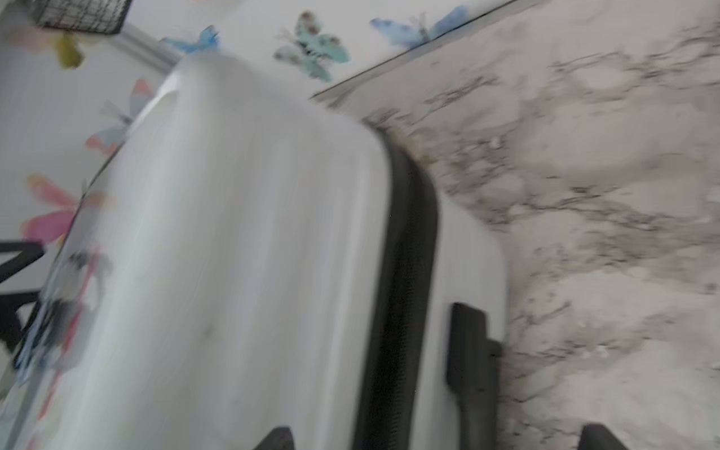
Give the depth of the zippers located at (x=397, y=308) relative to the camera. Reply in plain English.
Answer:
The camera sees the zippers located at (x=397, y=308) at a depth of 19.1 cm.
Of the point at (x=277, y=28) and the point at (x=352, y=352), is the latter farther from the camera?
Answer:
Nope.
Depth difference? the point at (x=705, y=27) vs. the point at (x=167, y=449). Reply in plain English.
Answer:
The front-to-back separation from the point at (x=167, y=449) back to the point at (x=705, y=27) is 7.8 cm.
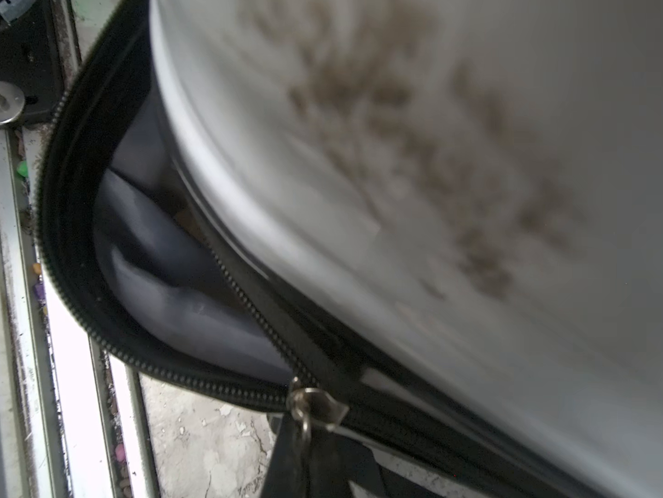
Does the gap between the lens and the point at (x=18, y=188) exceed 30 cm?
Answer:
Nope.
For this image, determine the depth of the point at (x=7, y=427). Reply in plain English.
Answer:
The point at (x=7, y=427) sits 14.9 cm from the camera.
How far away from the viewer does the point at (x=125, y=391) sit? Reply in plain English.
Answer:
The camera is separated from the point at (x=125, y=391) by 17.0 cm.
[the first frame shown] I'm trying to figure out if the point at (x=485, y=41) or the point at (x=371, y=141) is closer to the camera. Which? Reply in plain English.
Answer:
Of the point at (x=485, y=41) and the point at (x=371, y=141), the lower depth value goes to the point at (x=371, y=141).
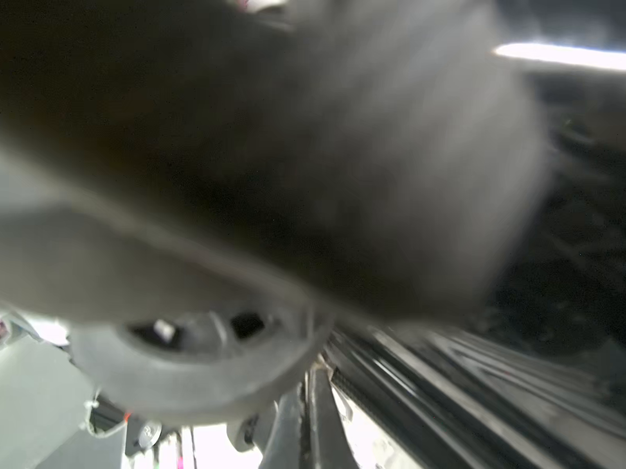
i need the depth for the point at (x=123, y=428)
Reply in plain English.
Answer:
The point at (x=123, y=428) has a depth from the camera of 33.1 cm.
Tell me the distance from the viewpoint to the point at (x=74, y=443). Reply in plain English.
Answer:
As far as I can tell, the point at (x=74, y=443) is 33.7 cm from the camera.
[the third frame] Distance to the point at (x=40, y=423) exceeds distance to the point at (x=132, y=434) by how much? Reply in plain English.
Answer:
The point at (x=40, y=423) sits deeper in the scene than the point at (x=132, y=434), by 5.8 cm.
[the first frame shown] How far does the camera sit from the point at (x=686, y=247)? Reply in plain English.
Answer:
The point at (x=686, y=247) appears at a camera distance of 19.4 cm.
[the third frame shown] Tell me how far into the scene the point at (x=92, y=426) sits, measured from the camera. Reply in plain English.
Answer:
The point at (x=92, y=426) is at a depth of 34.0 cm.
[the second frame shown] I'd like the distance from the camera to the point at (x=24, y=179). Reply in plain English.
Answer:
The point at (x=24, y=179) appears at a camera distance of 18.0 cm.
